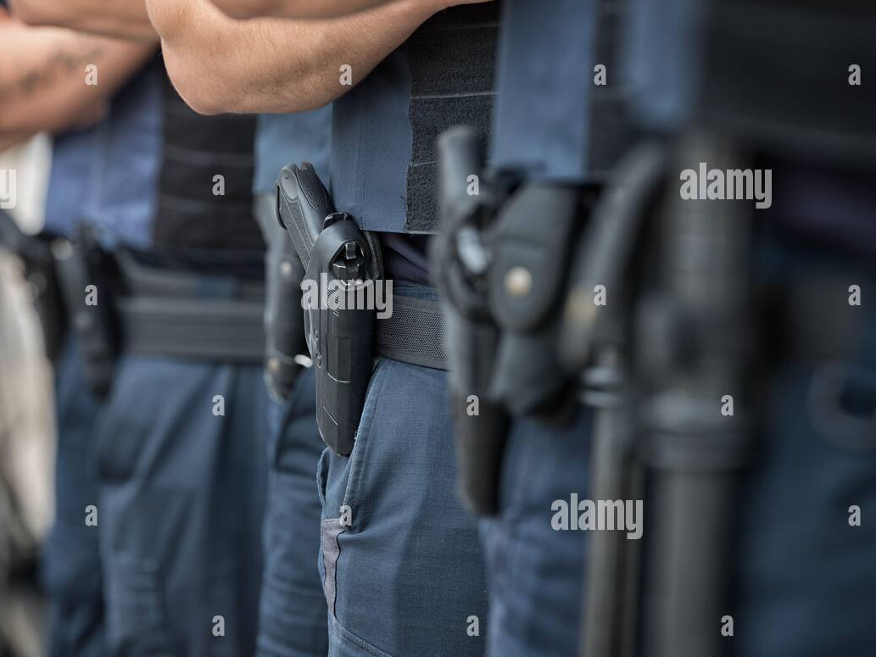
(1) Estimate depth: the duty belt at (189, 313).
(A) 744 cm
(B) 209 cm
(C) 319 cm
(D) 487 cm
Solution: (B)
